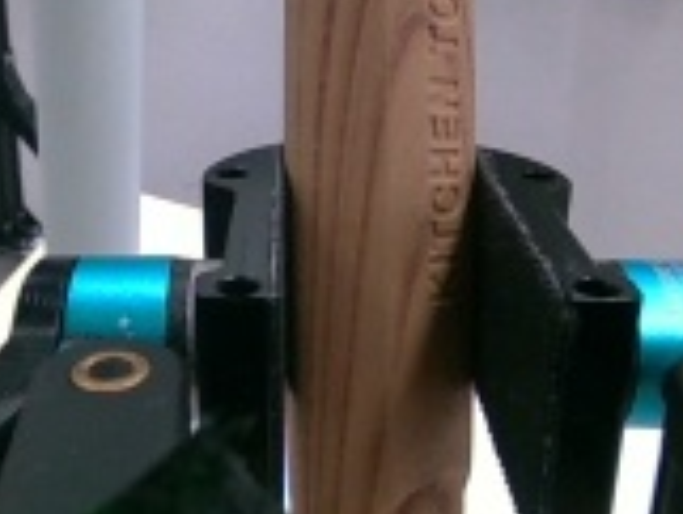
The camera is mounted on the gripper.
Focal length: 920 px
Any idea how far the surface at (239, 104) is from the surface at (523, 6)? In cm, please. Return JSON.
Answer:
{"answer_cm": 106.6}
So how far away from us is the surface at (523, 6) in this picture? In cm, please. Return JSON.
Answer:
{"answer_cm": 264.5}
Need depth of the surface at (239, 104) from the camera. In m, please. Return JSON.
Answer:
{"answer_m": 1.995}
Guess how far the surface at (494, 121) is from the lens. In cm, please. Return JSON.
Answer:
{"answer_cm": 210.6}
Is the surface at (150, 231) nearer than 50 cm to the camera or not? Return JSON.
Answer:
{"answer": false}
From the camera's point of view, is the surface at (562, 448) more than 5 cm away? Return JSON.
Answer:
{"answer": true}
